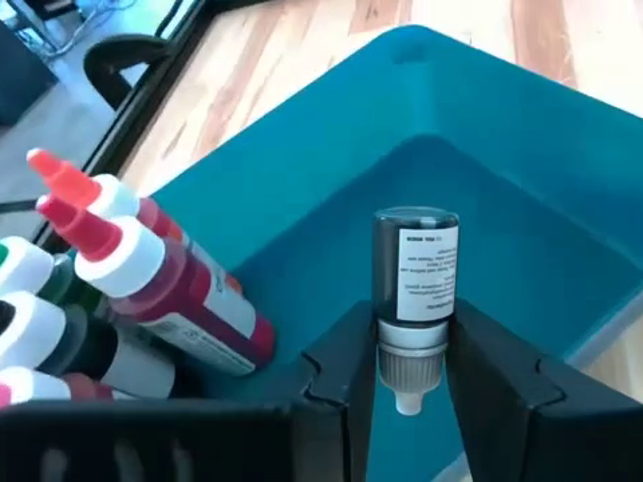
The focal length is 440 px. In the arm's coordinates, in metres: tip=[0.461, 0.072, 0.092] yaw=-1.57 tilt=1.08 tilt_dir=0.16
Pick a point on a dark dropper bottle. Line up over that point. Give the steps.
Dark dropper bottle: pixel (414, 273)
Spot straight below the gripper: (414, 320)
Error right in the image: about 0.005 m
Error up in the image: about -0.003 m
Image right, in the arm's axes = (cos(yaw), sin(yaw)) = (cos(-1.57), sin(-1.57)) = (0.001, -1.000)
Image up, in the arm's axes = (-sin(yaw), cos(yaw)) = (1.000, 0.001)
Move = error right * image right + error up * image up = 0.005 * (0.001, -1.000) + (-0.003) * (1.000, 0.001) = (-0.003, -0.005) m
Goal = tip + move = (0.461, 0.072) + (-0.003, -0.005) = (0.458, 0.067) m
Distance to move = sqrt((-0.003)^2 + (-0.005)^2) = 0.006 m
Lined up before the move (within 0.02 m)? 0.006 < 0.02, so yes
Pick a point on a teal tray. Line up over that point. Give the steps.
Teal tray: pixel (639, 201)
Spot straight below the gripper: (414, 320)
Error right in the image: about 0.086 m
Error up in the image: about 0.071 m
Image right, in the arm's axes = (cos(yaw), sin(yaw)) = (cos(-1.57), sin(-1.57)) = (0.001, -1.000)
Image up, in the arm's axes = (-sin(yaw), cos(yaw)) = (1.000, 0.001)
Move = error right * image right + error up * image up = 0.086 * (0.001, -1.000) + 0.071 * (1.000, 0.001) = (0.071, -0.086) m
Goal = tip + move = (0.461, 0.072) + (0.071, -0.086) = (0.532, -0.014) m
Distance to move = sqrt(0.071^2 + (-0.086)^2) = 0.112 m
Lined up before the move (within 0.02 m)? 0.112 >= 0.02, so no
